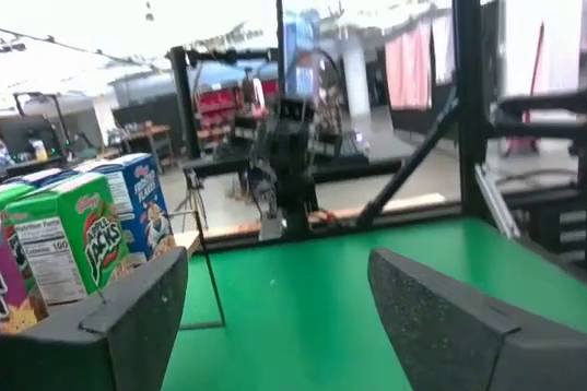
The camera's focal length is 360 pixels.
How much further along its pointing direction must the tool tip go to reach the level of the blue cereal box seen at column 128, row 170, in meters?

0.244m

distance from fingertips to the green box seen at column 62, row 216, in meters?

0.191m

is the blue cereal box seen at column 128, row 170 more right than the gripper fingers

no

